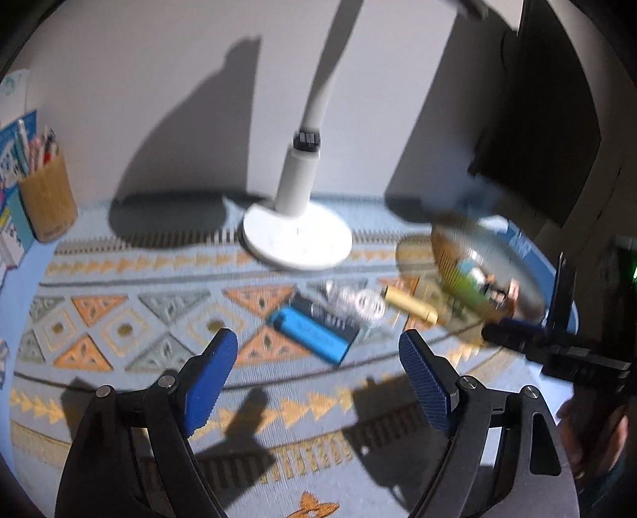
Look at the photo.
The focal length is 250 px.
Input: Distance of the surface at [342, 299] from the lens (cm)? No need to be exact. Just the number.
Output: 28
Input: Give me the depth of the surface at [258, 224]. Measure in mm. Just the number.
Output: 328
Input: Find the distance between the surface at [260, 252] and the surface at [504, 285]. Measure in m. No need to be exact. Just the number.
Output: 0.49
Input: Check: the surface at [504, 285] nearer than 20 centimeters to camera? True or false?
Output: false
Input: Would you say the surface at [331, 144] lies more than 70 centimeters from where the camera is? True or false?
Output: false
